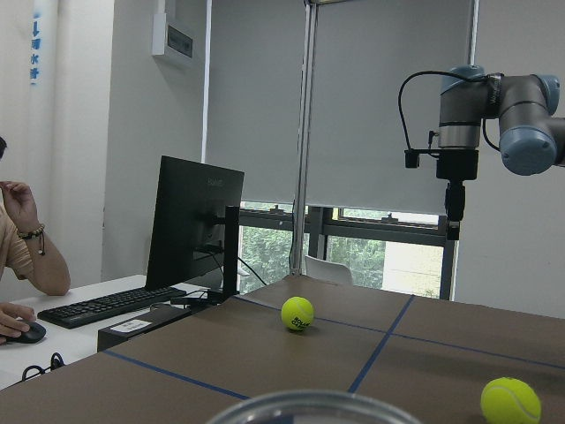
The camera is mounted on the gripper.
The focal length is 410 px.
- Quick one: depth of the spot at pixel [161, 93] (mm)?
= 2434
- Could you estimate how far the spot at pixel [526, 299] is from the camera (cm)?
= 207.2
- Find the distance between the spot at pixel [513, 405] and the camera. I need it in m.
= 0.495
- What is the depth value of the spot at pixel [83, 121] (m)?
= 2.145
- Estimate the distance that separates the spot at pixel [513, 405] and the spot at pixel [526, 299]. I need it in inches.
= 73.1
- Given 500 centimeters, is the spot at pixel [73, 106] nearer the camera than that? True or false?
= true
